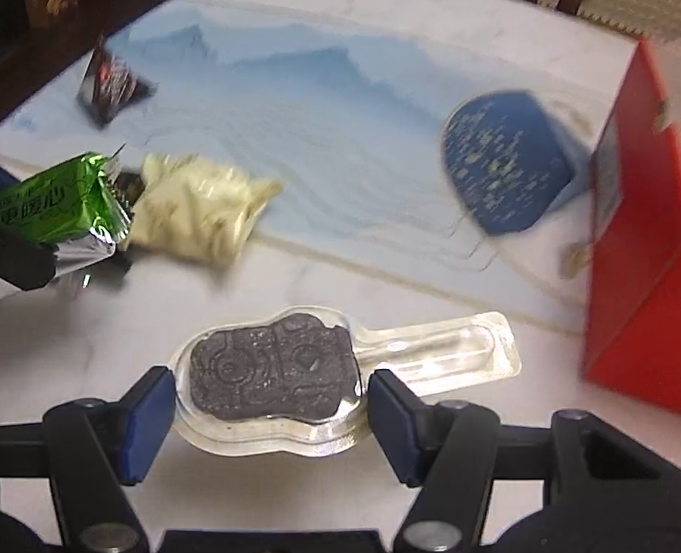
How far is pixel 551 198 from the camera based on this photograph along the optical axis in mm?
351

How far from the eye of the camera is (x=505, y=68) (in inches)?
18.15

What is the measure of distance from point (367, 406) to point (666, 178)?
0.186 m

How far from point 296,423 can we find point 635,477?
0.276 feet

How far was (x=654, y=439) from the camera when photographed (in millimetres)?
243

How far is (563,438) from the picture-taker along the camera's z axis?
0.085 meters

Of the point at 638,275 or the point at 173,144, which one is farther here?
the point at 173,144

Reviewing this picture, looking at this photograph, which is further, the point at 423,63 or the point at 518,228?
the point at 423,63

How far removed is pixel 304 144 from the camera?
0.357 metres

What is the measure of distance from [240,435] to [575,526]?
9.2 centimetres

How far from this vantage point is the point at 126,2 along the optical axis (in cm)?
207.6

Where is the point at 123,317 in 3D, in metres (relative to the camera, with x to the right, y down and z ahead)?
(-0.107, 0.021, 0.257)

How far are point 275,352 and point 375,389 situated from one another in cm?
3.1

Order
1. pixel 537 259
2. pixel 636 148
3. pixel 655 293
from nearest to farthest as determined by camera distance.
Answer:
1. pixel 655 293
2. pixel 636 148
3. pixel 537 259

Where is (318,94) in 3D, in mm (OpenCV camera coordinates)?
(-15, -136, 398)

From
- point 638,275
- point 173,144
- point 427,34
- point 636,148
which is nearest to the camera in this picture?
point 638,275

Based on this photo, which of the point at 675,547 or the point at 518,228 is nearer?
the point at 675,547

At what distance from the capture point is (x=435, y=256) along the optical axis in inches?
12.04

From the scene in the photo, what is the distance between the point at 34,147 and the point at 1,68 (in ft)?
6.051

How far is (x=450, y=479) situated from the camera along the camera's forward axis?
2.93 inches

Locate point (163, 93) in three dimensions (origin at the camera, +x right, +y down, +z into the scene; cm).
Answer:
(-13.2, -13.8, 38.3)

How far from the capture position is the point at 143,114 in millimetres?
364

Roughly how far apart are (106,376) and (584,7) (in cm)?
201.3
